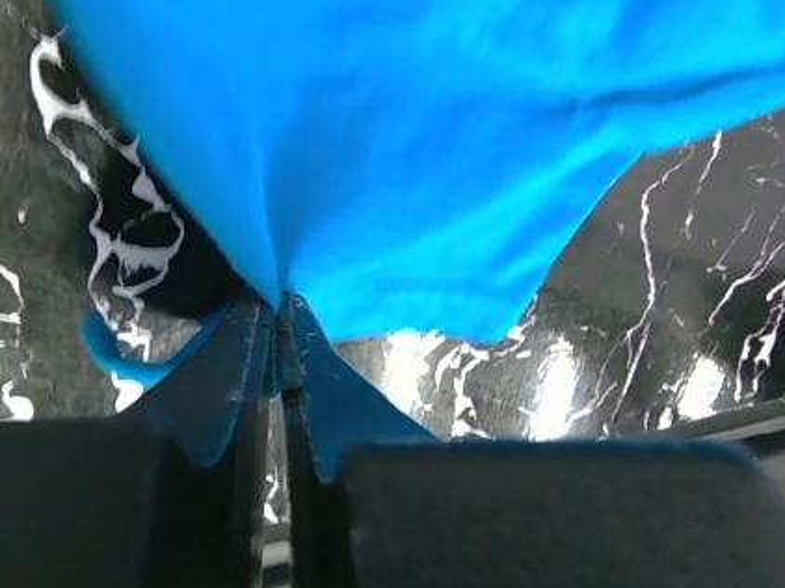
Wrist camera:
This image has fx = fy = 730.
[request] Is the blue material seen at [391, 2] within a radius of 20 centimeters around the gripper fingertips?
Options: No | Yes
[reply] Yes
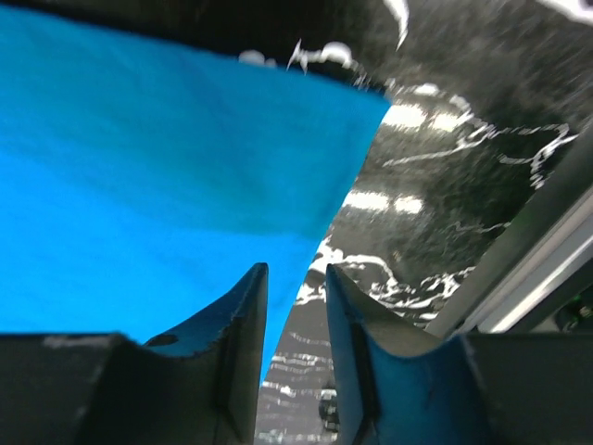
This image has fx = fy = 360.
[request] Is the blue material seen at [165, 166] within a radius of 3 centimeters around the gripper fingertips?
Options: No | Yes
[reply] No
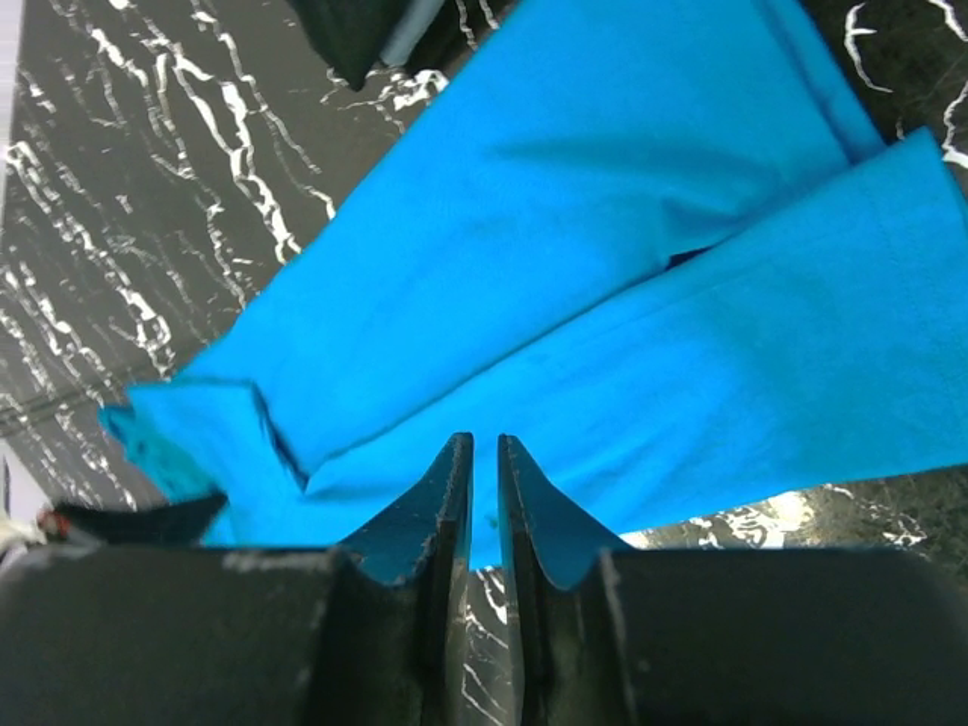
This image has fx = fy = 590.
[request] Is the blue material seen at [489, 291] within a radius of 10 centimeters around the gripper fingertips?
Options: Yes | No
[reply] No
